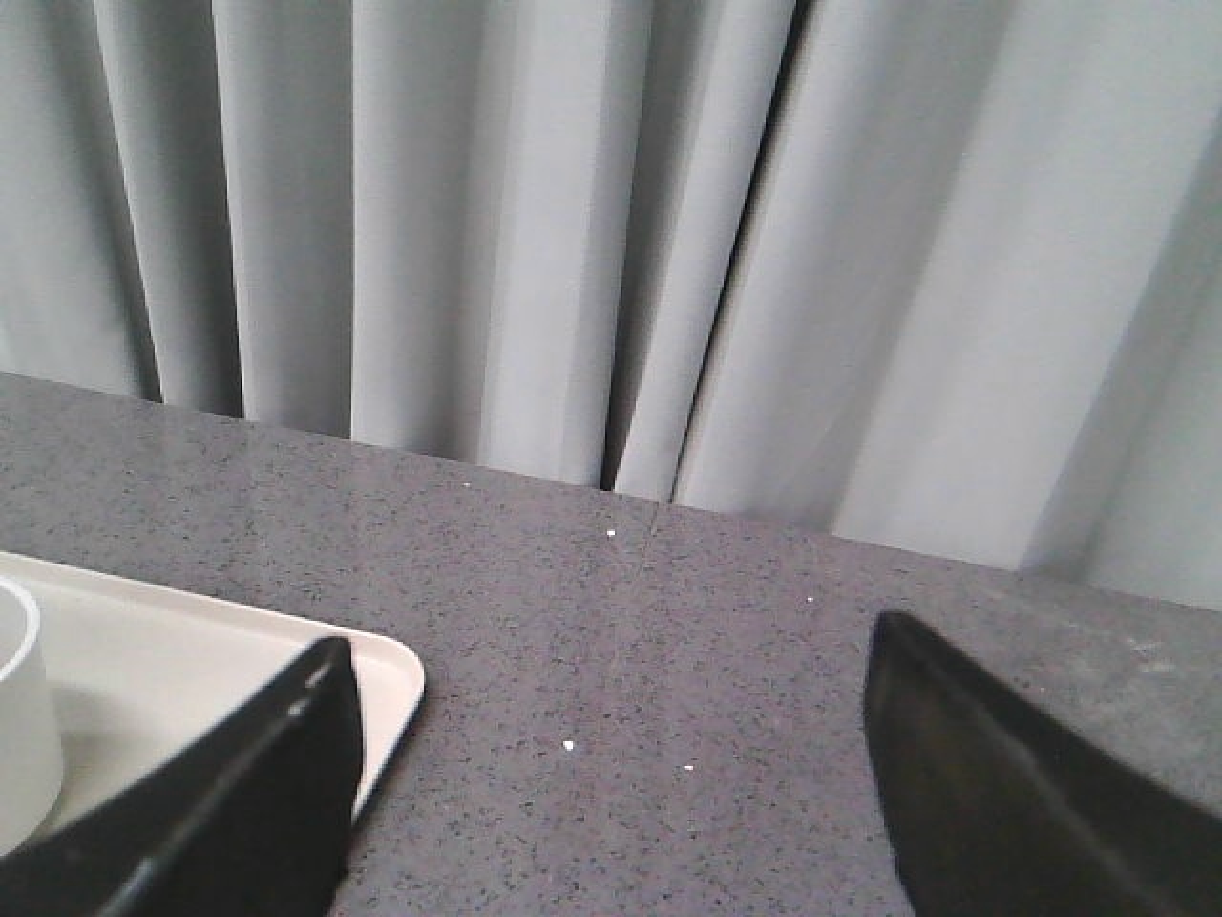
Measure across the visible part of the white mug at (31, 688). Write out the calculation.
Physical size ≈ 9.3 cm
Endpoints: (31, 597), (31, 831)
Apparent size = 831 - 597 = 234 px
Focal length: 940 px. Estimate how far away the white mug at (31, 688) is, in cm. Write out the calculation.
Distance = focal length * physical size / apparent size = 940 * 9.3 / 234 = 37.4 cm
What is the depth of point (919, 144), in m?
0.56
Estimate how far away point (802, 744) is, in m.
0.47
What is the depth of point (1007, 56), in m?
0.53
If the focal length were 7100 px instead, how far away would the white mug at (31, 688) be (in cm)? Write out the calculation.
Distance = focal length * physical size / apparent size = 7100 * 9.3 / 234 = 282.2 cm
